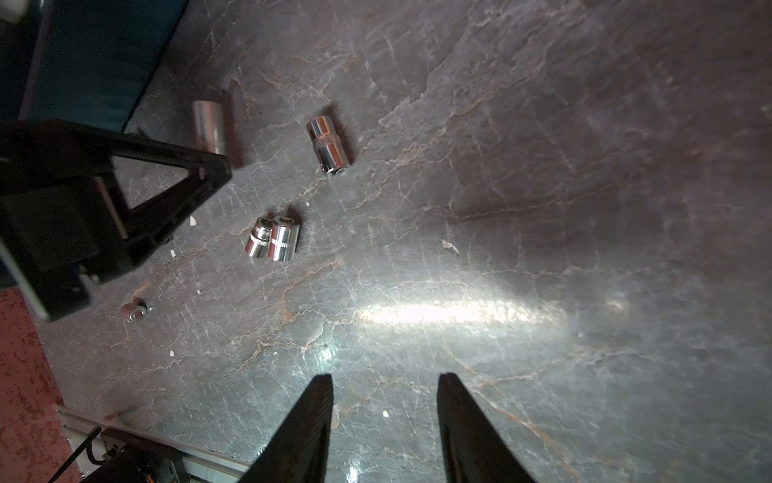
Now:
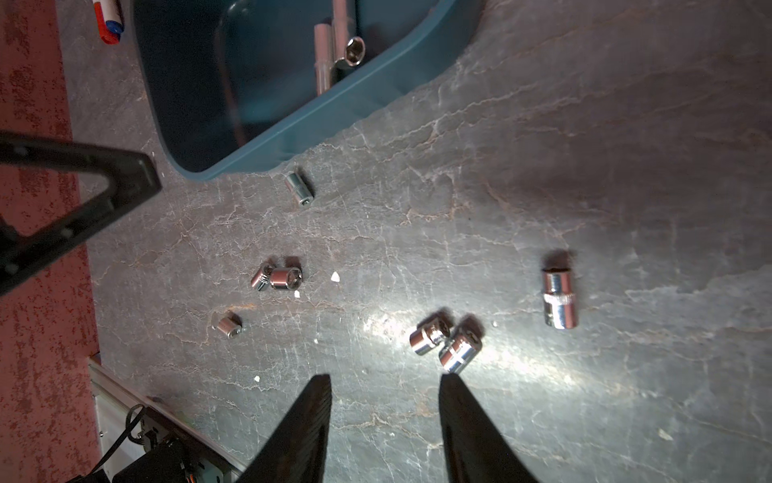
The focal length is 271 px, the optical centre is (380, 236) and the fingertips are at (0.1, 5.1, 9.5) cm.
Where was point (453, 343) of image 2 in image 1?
[272, 232]
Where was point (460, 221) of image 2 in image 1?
[255, 118]
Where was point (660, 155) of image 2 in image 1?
out of view
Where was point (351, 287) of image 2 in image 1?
[205, 225]
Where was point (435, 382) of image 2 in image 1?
[287, 284]
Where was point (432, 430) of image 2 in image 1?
[299, 332]
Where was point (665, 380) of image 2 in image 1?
[429, 191]
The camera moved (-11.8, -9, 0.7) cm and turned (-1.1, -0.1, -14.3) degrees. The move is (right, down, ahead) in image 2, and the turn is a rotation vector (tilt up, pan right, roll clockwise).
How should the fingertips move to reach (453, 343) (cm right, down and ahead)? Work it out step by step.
In image 1: (272, 232)
Lens distortion: small
Corrected for the turn = (272, 232) rotated by (1.1, 0.1, 14.3) degrees = (277, 200)
Parallax in x = 277 - 453 = -176 px
Pixels from centre = 277 - 380 = -103 px
Depth = (focal length * move right - pixels from centre * move ahead) / parallax = (271 * (-11.8) - (-103) * 0.7) / (-176) = (-3197.8 - (-72.1)) / (-176) = -3125.7 / (-176) = 17.8 cm
Right of the camera ≈ 4.8 cm
Down from the camera ≈ 6.6 cm
Offset = (right, down, depth) - fingertips = (4.8, 6.6, 17.8) - (0.1, 5.1, 9.5) = (4.7, 1.5, 8.3) cm
Would closing now pinch that exact spot? no
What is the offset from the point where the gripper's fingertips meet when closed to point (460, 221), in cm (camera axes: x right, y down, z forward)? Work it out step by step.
In image 1: (255, 118)
Lens distortion: small
Corrected for the turn = (255, 118) rotated by (1.1, 0.1, 14.3) degrees = (288, 84)
Parallax in x = 288 - 460 = -172 px
Pixels from centre = 288 - 380 = -92 px
Depth = (focal length * move right - pixels from centre * move ahead) / parallax = (271 * (-11.8) - (-92) * 0.7) / (-172) = (-3197.8 - (-64.4)) / (-172) = -3133.4 / (-172) = 18.2 cm
Right of the camera = (x - centre x) * depth / focal length = (460 - 380) * 18.2 / 271 = 5.4 cm
Down from the camera = (y - centre y) * depth / focal length = (221 - 236) * 18.2 / 271 = -1.0 cm
Offset = (right, down, depth) - fingertips = (5.4, -1.0, 18.2) - (0.1, 5.1, 9.5) = (5.3, -6.1, 8.7) cm
Would closing now pinch that exact spot? no
